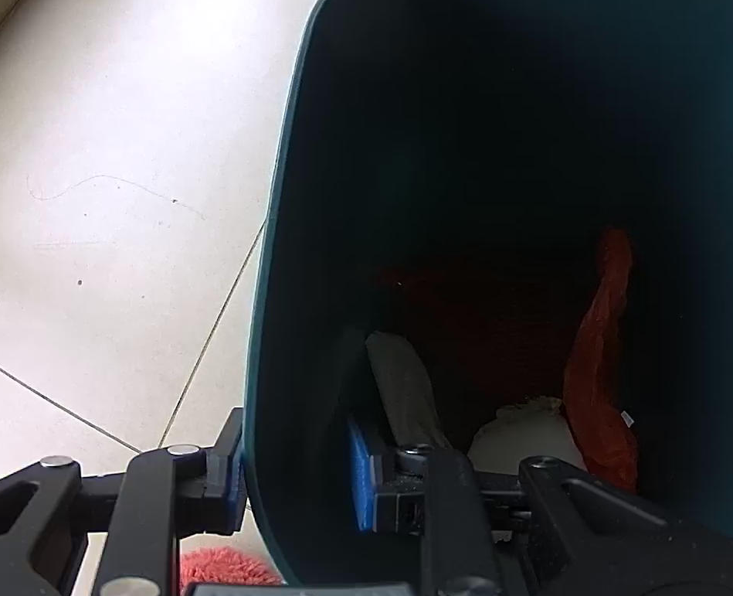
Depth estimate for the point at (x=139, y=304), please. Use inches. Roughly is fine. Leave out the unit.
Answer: 20
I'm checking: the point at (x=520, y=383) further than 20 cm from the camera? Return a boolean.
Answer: True
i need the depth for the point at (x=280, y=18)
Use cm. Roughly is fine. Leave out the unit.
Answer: 57
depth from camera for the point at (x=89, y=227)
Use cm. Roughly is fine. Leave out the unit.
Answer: 52
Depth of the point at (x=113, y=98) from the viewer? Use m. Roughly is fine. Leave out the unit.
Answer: 0.57
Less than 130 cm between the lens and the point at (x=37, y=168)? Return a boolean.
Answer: True
